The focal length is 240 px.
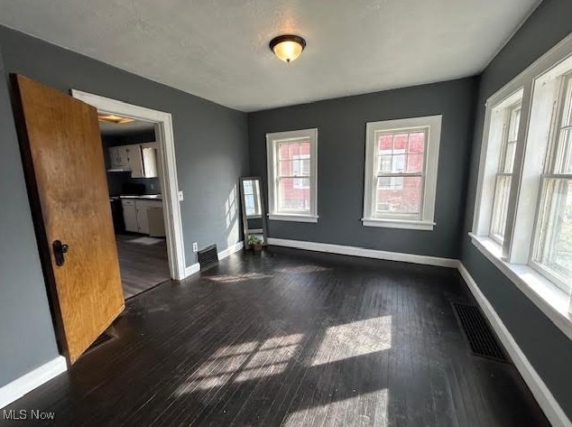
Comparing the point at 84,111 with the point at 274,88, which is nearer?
the point at 84,111

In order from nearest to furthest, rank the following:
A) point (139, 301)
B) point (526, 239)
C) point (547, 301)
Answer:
point (547, 301) → point (526, 239) → point (139, 301)

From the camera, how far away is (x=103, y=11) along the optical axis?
165cm

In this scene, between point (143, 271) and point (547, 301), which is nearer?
point (547, 301)

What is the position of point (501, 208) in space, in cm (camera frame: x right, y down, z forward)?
(222, -5, 251)

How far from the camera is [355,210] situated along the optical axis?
3.98 m

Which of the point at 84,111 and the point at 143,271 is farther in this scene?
the point at 143,271

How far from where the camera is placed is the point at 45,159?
1701mm

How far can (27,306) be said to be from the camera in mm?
1643

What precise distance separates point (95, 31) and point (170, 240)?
2.22 metres

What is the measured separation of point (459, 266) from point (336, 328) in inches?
89.2

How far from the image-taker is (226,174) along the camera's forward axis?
4156 mm

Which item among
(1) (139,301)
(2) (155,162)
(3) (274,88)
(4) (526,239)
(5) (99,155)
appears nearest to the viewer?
(4) (526,239)

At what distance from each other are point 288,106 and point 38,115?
130 inches

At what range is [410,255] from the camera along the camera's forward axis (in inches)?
146

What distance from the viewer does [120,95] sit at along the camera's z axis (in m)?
2.54

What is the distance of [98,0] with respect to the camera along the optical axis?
1.54 m

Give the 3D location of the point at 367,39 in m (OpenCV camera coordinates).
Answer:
(0.70, -1.48, 2.08)

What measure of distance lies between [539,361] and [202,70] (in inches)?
145

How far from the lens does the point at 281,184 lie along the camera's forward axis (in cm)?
460

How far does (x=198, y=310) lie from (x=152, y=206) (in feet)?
12.3

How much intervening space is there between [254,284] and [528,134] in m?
2.97

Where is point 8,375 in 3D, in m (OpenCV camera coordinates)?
(-1.77, 1.03, 1.55)
